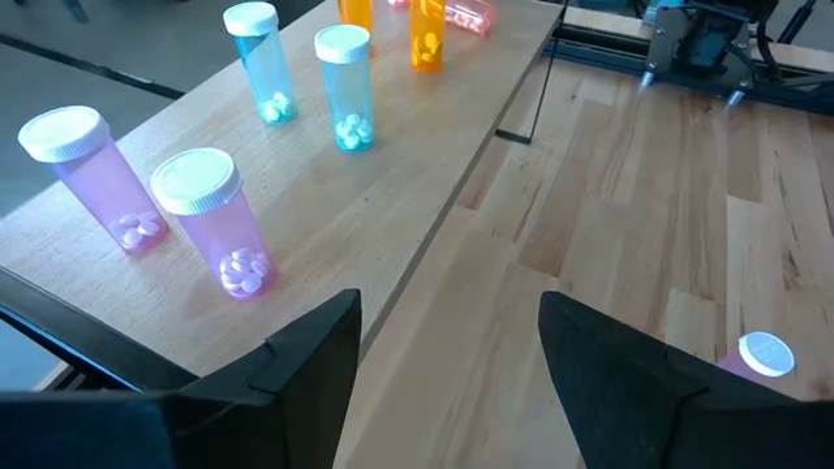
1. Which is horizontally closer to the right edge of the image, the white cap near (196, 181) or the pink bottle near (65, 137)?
The white cap
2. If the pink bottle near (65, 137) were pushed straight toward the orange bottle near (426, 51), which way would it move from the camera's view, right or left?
Right
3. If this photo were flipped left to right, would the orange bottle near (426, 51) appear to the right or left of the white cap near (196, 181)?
Left
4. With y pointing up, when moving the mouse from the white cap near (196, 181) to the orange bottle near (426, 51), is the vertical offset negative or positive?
Positive
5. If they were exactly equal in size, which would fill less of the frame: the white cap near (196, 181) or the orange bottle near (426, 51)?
The orange bottle
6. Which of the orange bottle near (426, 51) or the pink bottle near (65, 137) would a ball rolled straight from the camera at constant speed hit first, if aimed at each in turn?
The pink bottle
